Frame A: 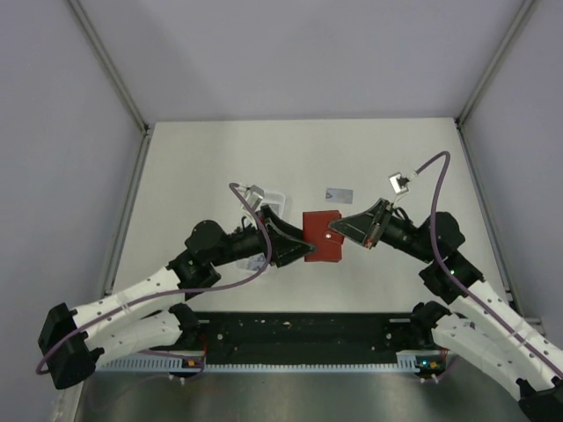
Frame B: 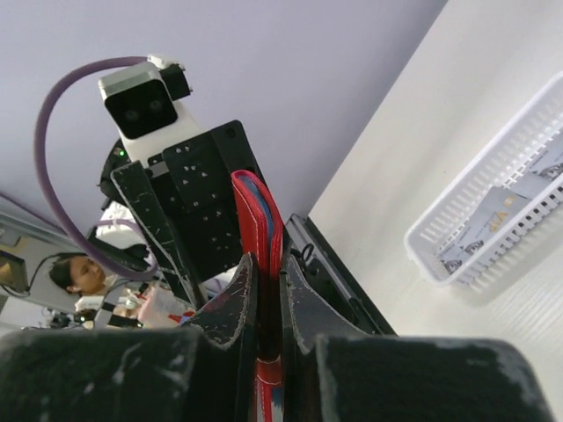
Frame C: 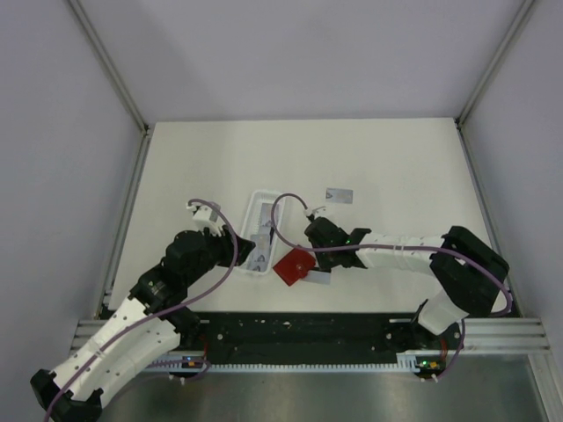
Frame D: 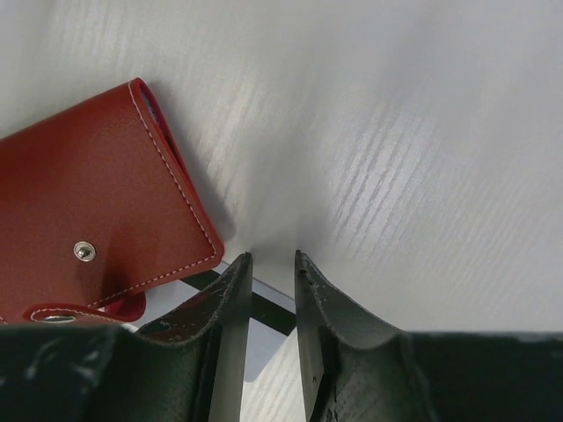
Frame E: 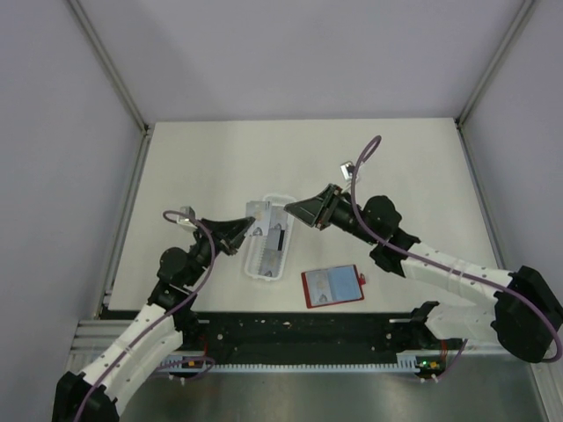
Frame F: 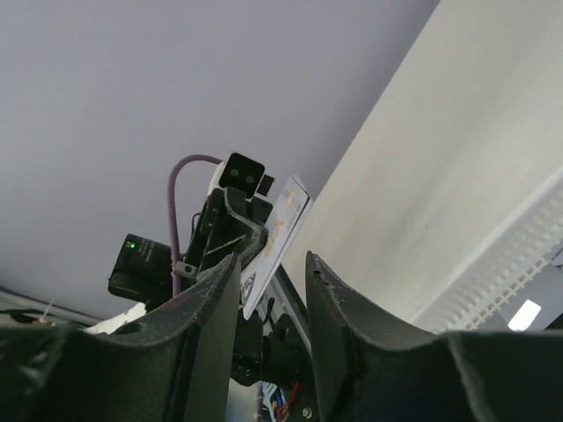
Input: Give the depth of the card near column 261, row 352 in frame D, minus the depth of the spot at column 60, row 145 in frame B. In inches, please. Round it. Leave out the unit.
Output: -22
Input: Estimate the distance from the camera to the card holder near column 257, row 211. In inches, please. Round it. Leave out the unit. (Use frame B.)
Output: 5
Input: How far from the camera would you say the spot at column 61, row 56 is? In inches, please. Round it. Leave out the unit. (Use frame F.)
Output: 23
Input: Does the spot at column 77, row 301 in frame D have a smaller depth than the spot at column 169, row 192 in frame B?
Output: yes
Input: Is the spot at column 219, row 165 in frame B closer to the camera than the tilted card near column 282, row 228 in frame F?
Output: no
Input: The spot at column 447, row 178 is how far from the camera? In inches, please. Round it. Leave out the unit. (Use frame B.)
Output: 20
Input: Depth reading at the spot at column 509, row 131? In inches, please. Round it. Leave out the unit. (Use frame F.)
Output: 16
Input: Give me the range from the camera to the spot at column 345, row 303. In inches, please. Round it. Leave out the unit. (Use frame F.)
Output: 4
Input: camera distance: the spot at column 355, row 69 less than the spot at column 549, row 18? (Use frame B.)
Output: no
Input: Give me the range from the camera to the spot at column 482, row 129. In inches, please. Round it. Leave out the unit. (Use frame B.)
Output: 19
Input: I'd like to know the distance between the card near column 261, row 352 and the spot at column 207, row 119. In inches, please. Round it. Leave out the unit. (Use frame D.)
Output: 4
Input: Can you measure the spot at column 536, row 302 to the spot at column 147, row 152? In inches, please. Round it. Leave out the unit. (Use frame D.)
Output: 7
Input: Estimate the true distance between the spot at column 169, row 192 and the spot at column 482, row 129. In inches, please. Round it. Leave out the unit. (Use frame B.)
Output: 18
